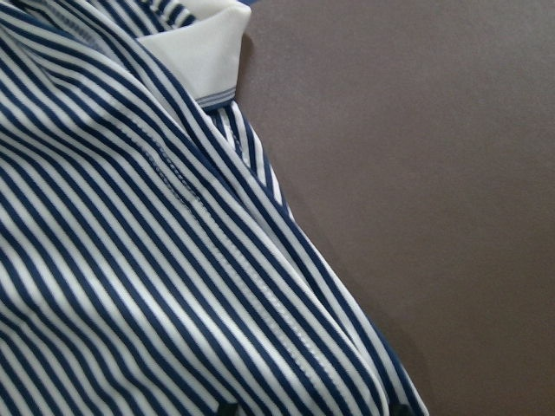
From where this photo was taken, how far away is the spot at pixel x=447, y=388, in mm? 155
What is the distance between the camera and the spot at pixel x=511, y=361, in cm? 15.7
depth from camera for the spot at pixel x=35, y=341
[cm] 15.4
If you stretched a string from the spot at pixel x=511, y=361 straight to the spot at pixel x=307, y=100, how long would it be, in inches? 5.4
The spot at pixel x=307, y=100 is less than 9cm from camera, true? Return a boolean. False
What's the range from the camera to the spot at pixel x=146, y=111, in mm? 164
